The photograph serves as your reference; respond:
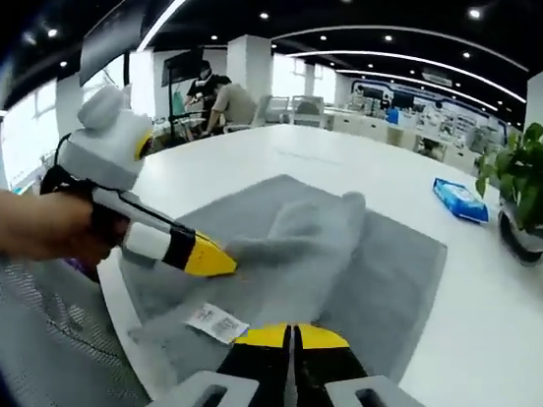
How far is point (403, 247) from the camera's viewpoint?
0.796ft

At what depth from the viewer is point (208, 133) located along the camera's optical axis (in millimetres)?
2049

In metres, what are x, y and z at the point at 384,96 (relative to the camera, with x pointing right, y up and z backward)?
(2.856, 2.914, -4.365)

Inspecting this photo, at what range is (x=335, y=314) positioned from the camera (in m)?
0.162

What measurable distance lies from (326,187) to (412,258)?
0.771 feet

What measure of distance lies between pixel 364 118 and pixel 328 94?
13.145 feet

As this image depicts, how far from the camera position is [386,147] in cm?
86.7

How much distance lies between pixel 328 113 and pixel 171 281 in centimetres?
290.7

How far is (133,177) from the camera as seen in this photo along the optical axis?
14.9cm

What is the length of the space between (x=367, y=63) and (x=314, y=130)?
5823 mm

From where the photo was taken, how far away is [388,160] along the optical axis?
25.75 inches

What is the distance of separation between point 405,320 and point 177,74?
220.2 centimetres

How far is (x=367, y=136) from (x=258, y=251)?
2697 mm

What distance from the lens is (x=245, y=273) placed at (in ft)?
0.609

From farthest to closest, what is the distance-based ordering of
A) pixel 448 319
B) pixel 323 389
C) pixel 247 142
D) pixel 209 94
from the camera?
pixel 209 94 → pixel 247 142 → pixel 448 319 → pixel 323 389

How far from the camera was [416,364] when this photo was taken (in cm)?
10.4

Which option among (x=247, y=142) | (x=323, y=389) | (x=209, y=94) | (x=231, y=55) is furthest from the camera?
(x=231, y=55)

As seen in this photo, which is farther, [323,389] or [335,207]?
[335,207]

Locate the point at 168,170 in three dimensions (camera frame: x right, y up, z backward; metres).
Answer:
(-0.299, 0.101, -0.548)

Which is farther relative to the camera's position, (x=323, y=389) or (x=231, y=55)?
(x=231, y=55)

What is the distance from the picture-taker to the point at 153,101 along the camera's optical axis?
336.5 centimetres

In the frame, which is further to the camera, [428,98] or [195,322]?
[428,98]

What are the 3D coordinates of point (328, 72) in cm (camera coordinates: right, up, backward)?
(165.0, 417.9, -540.0)
